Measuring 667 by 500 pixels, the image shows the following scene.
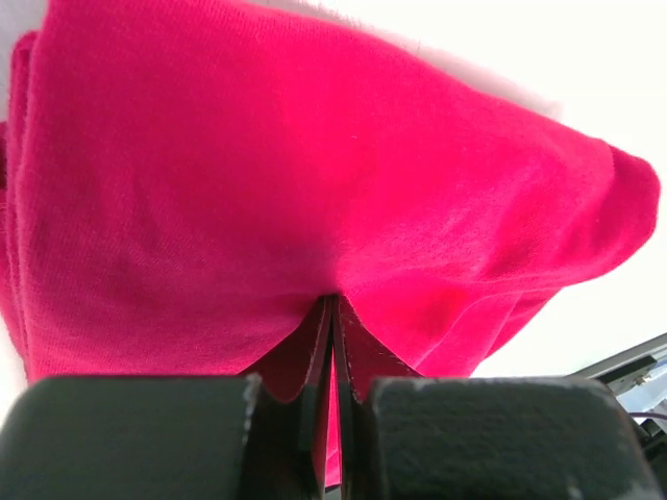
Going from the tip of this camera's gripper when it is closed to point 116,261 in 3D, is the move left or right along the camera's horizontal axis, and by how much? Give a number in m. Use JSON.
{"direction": "left", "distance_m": 0.055}

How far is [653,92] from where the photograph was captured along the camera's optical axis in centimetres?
17.1

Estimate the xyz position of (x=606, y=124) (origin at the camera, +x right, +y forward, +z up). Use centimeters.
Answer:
(12.3, 17.5, 5.8)

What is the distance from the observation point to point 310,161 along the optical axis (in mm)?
119

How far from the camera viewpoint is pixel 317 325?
0.369 ft

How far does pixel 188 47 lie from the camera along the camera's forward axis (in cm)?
9.7

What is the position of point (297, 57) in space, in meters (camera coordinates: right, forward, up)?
(-0.007, 0.105, 0.051)

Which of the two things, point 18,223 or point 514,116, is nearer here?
point 18,223

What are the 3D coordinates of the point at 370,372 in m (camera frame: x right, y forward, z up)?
(0.009, 0.080, -0.022)

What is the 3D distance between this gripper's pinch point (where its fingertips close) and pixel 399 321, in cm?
4.2

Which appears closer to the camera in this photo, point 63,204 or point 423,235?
point 63,204

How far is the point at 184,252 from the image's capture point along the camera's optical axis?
11.8 cm

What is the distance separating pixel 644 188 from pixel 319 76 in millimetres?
156

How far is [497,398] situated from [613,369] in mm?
509

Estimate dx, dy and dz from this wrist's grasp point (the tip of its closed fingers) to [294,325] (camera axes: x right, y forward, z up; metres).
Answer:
(-0.009, 0.003, -0.008)

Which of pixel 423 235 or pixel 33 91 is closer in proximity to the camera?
pixel 33 91

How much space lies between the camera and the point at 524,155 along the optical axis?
13.9 centimetres

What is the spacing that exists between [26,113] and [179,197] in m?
0.04

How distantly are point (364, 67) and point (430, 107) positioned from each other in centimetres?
2.5

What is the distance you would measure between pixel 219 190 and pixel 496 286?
0.13 meters

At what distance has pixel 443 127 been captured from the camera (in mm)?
127

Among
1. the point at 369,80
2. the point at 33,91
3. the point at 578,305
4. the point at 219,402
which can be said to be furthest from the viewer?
the point at 578,305

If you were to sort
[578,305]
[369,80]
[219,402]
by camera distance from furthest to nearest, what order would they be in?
[578,305] > [369,80] > [219,402]

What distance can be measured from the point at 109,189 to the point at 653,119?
0.22m

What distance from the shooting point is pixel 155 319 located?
5.10 inches

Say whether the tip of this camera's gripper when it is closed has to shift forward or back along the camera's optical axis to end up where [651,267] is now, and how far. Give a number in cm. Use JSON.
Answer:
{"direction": "forward", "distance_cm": 14.2}

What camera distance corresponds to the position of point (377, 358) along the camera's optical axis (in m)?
0.09
